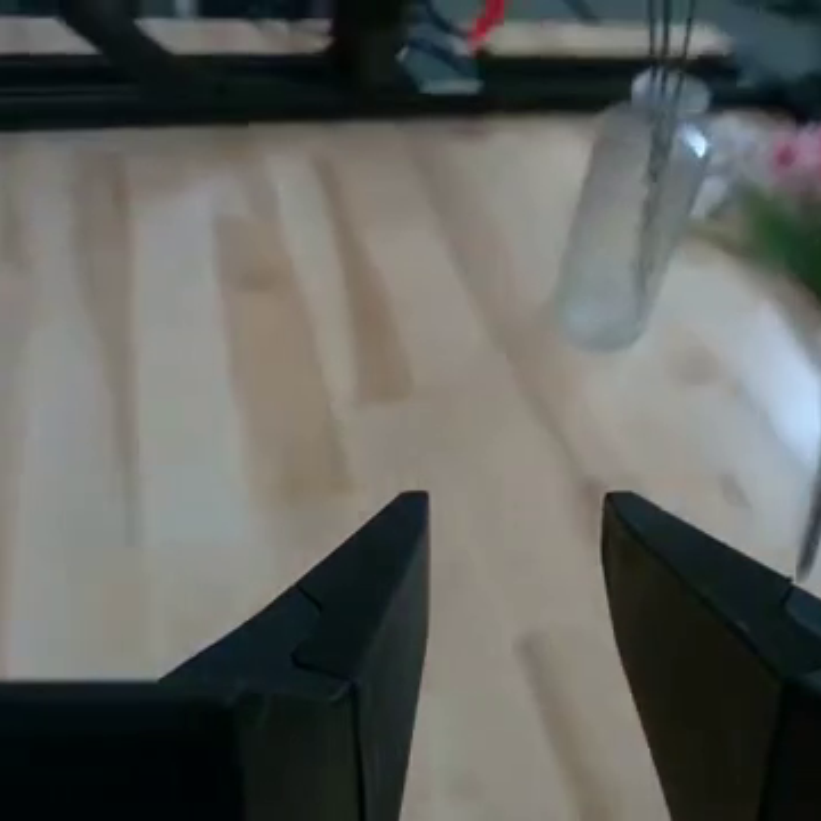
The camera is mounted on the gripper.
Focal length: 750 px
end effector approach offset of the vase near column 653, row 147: 25.3 cm
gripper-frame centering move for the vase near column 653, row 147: right 7.3 cm and up 4.6 cm
